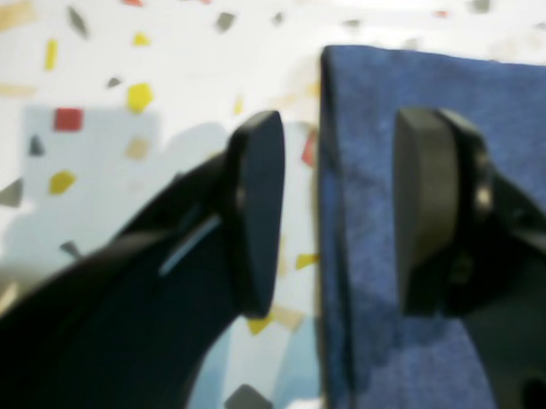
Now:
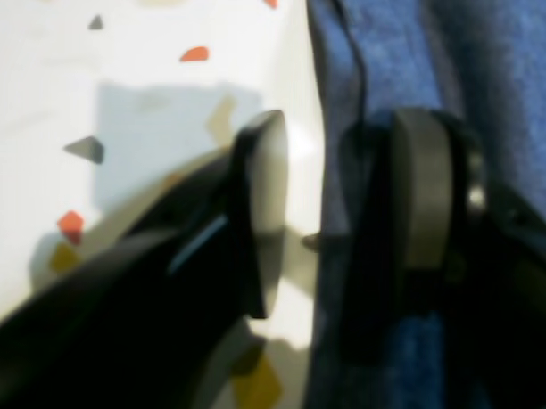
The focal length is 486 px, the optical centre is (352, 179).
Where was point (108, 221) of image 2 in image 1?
hidden
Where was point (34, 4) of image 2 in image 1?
[132, 164]
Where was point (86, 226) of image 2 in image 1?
hidden
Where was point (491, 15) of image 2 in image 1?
hidden
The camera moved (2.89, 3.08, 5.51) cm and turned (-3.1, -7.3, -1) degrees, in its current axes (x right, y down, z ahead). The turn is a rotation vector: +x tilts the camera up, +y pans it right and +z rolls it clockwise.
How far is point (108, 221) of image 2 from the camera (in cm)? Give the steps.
Same point in image 1: hidden, so can't triangulate
Depth ≈ 11.6 cm
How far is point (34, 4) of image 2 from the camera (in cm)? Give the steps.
Same point in image 1: (132, 164)
Lens distortion: small
Without the rotation = (132, 164) rotated by (3.1, 7.3, 1) degrees = (203, 136)
Parallax in x = 203 − 34 = 169 px
Pixels from centre = 203 − 352 = -149 px
Depth = (focal length × move right − pixels from centre × move ahead) ÷ parallax = (486 × 2.89 − (-149) × 5.51) ÷ 169 = (1404.54 − (-820.99)) ÷ 169 = 2225.53 ÷ 169 = 13.2 cm
